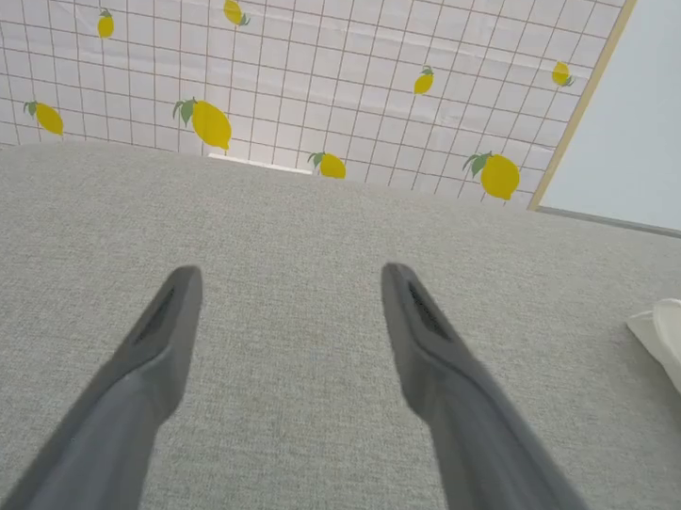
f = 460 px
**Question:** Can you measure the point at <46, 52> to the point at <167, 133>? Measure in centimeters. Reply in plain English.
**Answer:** The point at <46, 52> and the point at <167, 133> are 27.0 centimeters apart.

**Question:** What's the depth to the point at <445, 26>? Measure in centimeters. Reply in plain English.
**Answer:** The camera sees the point at <445, 26> at a depth of 82.0 centimeters.

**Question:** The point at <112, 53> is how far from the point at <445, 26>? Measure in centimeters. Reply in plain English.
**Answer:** In the real scene, the point at <445, 26> and the point at <112, 53> are separated by 61.0 centimeters, point to point.

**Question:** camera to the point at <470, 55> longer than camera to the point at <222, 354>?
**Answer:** yep

